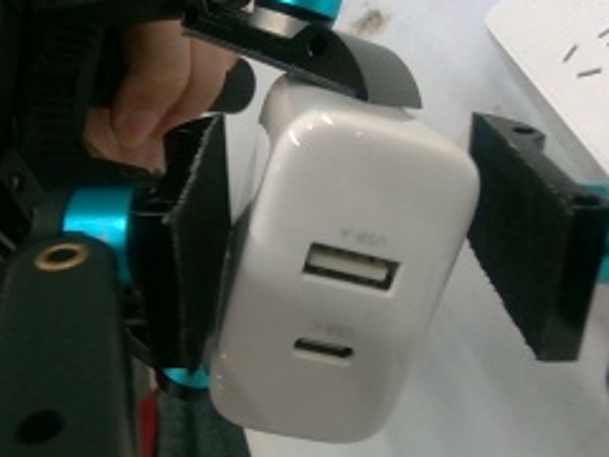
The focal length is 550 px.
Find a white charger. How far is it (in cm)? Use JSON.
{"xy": [353, 222], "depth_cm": 8.8}
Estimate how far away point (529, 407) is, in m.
0.164
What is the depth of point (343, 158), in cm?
9.5
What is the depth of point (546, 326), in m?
0.084
